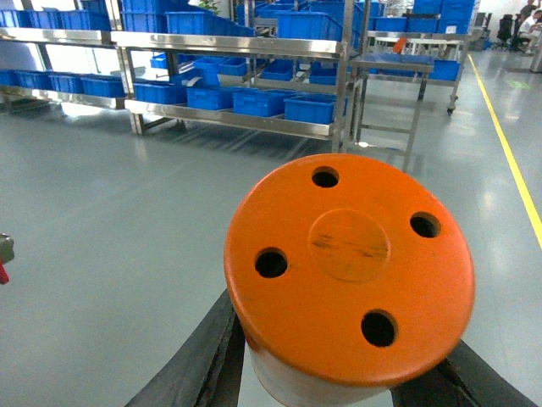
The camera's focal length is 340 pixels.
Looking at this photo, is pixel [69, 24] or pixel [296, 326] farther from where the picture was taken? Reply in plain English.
Pixel [69, 24] is deeper.
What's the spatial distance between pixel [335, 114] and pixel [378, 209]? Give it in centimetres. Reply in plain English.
About 235.1 cm, straight-line.
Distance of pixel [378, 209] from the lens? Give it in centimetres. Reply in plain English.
6.6 cm from the camera.
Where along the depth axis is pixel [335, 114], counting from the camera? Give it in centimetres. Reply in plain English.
That's 229.3 cm.
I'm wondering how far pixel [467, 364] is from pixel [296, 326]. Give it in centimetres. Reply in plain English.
Somewhere around 3.6 cm.
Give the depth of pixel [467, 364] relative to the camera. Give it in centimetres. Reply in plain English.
The camera is 6.8 cm from pixel [467, 364].
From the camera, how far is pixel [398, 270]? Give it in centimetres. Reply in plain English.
It's roughly 6.3 cm from the lens.
